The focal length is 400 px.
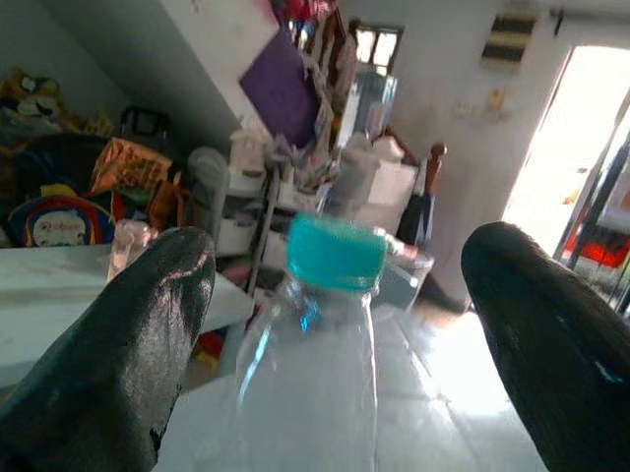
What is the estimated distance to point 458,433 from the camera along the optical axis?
1.319ft

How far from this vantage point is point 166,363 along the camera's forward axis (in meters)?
0.069

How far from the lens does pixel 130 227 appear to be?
37.55 inches

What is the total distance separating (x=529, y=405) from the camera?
0.249ft

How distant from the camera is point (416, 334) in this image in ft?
2.029

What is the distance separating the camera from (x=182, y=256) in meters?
0.077

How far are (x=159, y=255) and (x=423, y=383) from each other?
475mm

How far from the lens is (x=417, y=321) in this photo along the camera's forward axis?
0.676 m

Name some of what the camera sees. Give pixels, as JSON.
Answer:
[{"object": "bottle", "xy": [315, 373]}, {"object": "teal cap", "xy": [336, 255]}]

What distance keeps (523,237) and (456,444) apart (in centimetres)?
37.1

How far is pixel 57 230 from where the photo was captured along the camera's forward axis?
1.266 meters

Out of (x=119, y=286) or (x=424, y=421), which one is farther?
(x=424, y=421)

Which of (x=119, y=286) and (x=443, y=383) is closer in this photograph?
(x=119, y=286)

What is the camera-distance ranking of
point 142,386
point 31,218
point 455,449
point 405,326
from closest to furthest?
point 142,386 → point 455,449 → point 405,326 → point 31,218

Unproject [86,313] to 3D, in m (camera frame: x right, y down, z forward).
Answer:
(-0.036, 0.013, 0.064)

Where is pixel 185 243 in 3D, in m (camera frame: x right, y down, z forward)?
(-0.026, 0.003, 0.082)

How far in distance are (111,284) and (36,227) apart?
1440 millimetres

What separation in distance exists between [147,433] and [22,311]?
979mm
